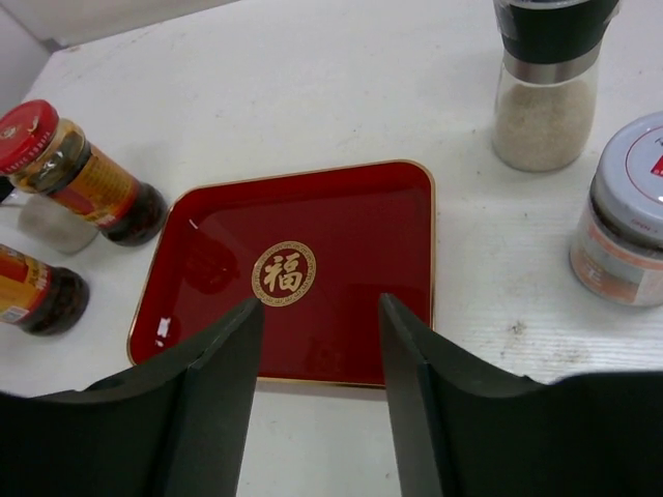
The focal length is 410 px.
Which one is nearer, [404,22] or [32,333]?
[32,333]

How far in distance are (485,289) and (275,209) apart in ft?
0.60

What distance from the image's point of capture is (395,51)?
15.53 inches

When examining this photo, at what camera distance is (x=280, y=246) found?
0.33m

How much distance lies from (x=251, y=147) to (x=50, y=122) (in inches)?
6.58

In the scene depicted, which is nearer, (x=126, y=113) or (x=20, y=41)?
(x=126, y=113)

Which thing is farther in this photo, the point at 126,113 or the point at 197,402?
the point at 126,113

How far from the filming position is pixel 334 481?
0.24 metres

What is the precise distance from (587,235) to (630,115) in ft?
0.45

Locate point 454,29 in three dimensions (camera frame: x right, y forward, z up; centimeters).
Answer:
(11.4, 37.9, 20.9)

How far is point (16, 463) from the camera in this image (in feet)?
0.13

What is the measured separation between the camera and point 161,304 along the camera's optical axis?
13.53 inches

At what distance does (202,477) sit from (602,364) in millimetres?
227

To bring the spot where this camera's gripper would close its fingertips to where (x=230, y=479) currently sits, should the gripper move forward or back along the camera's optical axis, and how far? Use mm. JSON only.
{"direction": "back", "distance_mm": 49}

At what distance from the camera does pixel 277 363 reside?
0.29 meters

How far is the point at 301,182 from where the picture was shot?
0.34m

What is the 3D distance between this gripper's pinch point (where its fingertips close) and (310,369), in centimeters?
14.3

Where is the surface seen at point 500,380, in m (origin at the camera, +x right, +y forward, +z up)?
(0.029, 0.071, -0.022)

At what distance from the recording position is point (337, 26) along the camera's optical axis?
0.44m

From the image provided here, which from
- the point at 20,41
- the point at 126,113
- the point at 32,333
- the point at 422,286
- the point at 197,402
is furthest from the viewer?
the point at 20,41

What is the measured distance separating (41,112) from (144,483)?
32.7 cm

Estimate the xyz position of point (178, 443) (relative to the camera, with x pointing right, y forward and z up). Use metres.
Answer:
(-0.026, 0.068, -0.032)

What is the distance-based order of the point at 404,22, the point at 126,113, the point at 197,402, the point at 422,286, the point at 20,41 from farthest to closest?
the point at 20,41 → the point at 126,113 → the point at 404,22 → the point at 422,286 → the point at 197,402

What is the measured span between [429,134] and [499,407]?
320 mm

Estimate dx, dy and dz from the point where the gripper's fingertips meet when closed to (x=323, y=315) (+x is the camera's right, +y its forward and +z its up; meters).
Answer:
(-0.002, 0.143, -0.026)

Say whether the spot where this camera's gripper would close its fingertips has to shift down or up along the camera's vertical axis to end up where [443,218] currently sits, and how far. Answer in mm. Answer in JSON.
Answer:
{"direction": "up", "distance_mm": 43}

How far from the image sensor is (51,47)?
2.432ft
